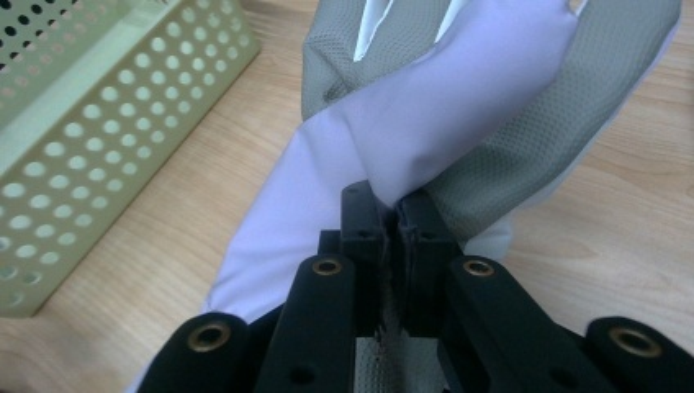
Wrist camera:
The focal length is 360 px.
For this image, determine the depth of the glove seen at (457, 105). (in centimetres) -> Roughly 8.2 cm.
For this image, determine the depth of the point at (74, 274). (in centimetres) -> Roughly 24.6 cm.
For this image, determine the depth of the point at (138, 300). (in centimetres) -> Roughly 22.7 cm.
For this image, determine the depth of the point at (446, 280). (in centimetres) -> Roughly 7.4 cm.
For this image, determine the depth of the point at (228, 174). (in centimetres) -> Roughly 25.8 cm.
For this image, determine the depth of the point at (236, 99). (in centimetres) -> Roughly 29.0 cm.
